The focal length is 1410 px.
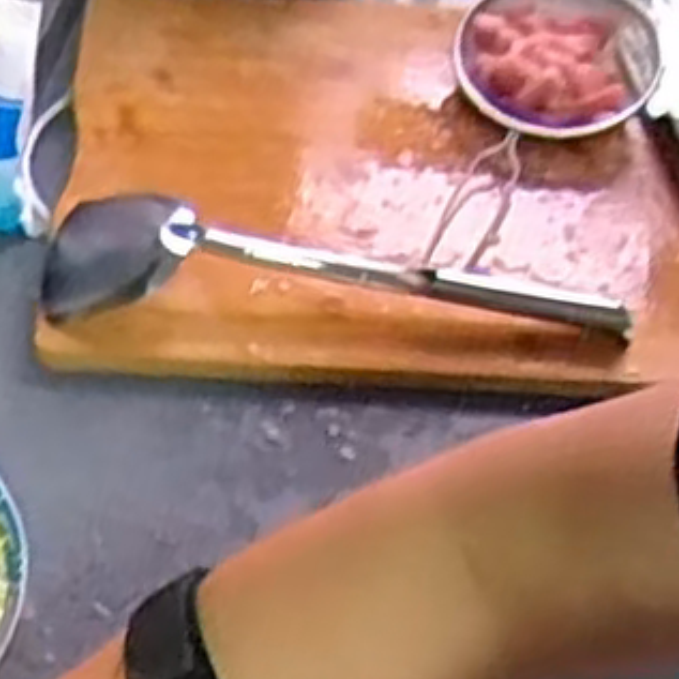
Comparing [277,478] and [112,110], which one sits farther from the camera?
[112,110]

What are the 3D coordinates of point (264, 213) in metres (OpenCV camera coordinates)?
(-0.047, -0.078, 0.881)

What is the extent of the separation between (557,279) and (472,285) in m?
0.055

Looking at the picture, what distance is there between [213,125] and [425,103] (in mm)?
140

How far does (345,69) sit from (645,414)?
0.617m

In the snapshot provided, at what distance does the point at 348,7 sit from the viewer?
3.184ft

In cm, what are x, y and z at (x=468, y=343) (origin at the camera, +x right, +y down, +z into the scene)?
(7.2, 0.3, 80.9)

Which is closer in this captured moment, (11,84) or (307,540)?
(307,540)

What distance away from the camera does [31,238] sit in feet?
2.789

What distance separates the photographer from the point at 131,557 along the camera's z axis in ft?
2.433

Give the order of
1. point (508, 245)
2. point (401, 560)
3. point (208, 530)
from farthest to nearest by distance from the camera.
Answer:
1. point (508, 245)
2. point (208, 530)
3. point (401, 560)

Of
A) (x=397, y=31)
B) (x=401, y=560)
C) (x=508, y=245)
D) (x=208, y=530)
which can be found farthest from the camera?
(x=397, y=31)

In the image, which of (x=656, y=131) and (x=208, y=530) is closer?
(x=208, y=530)

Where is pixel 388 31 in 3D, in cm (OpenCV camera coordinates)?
(3.3, -20.9, 98.0)

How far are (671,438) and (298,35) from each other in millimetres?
659

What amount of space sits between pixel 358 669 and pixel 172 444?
1.307ft

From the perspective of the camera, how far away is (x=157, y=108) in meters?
0.923

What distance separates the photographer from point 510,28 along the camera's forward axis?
3.104 feet

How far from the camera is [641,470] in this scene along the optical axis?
35.7 cm

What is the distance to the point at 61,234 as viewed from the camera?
0.873 metres

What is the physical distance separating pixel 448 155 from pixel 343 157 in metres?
0.066

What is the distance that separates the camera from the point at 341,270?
827 mm

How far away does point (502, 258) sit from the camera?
2.781ft
